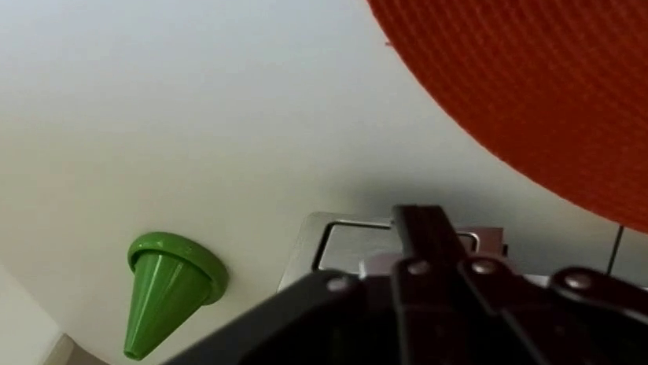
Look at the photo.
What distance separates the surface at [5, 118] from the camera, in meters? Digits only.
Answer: 0.325
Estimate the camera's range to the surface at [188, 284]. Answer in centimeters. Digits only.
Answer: 36.8
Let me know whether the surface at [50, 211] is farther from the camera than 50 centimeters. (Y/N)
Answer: N
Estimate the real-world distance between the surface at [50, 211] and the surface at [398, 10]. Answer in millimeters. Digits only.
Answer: 291
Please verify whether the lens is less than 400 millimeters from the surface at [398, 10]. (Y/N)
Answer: Y
